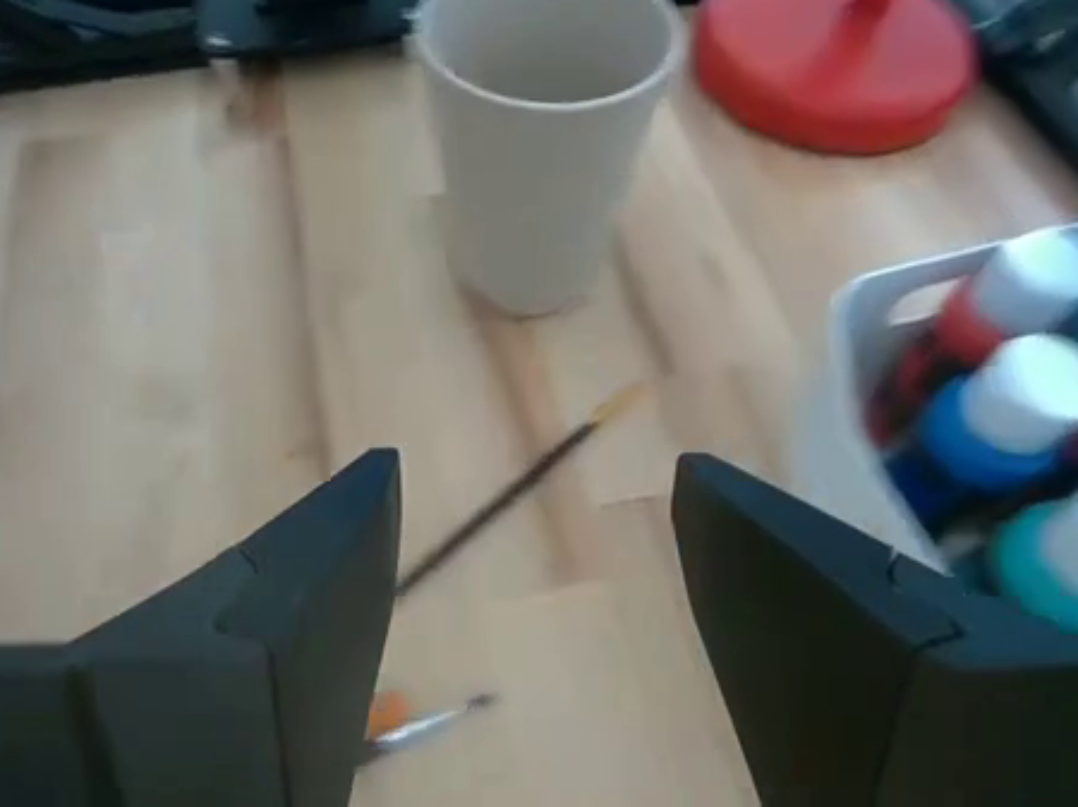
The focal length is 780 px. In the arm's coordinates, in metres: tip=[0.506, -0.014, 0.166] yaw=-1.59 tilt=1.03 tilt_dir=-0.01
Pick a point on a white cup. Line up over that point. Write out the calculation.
White cup: at (537, 123)
Going straight down, the gripper lands at: (515, 773)
Error right in the picture ≈ 0.007 m
Error up in the picture ≈ 0.159 m
Picture right, in the arm's axes = (cos(yaw), sin(yaw)) = (cos(-1.59), sin(-1.59)) = (-0.019, -1.000)
Picture up, in the arm's axes = (-sin(yaw), cos(yaw)) = (1.000, -0.019)
Move = error right · picture right + error up · picture up = 0.007 · (-0.019, -1.000) + 0.159 · (1.000, -0.019) = (0.159, -0.010) m
Target = tip + move = (0.506, -0.014) + (0.159, -0.010) = (0.665, -0.024) m
Length of the move = √(0.159² + (-0.010)²) = 0.159 m
Lined up to begin with (within 0.02 m)? 0.159 ≥ 0.02, so no
